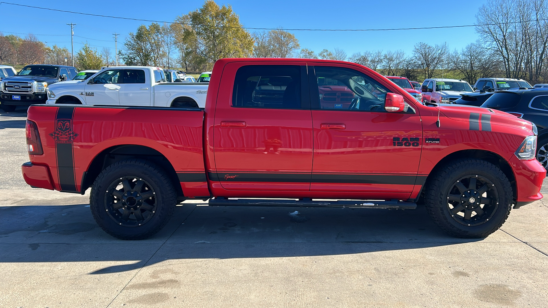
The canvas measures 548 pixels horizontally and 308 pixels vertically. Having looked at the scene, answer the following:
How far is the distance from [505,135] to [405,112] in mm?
1088

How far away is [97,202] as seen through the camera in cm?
409

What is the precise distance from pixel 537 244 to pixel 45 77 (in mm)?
19812

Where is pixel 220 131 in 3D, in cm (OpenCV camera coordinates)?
(-56, -24, 403)

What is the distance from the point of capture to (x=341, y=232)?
454cm

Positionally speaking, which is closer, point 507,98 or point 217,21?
point 507,98

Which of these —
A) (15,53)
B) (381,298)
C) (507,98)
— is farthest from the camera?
(15,53)

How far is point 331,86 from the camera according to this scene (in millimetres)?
4211

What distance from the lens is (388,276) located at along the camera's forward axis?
3.43 meters

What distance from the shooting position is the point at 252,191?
168 inches

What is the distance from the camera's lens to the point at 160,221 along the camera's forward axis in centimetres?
417

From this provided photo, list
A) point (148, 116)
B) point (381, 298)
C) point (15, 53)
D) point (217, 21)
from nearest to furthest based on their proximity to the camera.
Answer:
1. point (381, 298)
2. point (148, 116)
3. point (217, 21)
4. point (15, 53)

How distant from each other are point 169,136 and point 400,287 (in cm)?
267

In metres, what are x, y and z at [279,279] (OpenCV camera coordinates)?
(0.05, 1.11, 3.37)

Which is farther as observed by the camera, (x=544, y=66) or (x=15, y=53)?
(x=15, y=53)

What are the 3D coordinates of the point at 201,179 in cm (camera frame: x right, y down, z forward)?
(-79, 28, 418)

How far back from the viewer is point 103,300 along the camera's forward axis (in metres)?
3.02

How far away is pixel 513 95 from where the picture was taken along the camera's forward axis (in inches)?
318

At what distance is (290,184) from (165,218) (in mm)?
1414

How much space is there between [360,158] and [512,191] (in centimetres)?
172

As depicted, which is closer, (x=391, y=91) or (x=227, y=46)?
(x=391, y=91)

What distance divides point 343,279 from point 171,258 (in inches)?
66.3

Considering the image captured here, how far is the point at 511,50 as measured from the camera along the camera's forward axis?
37875 millimetres
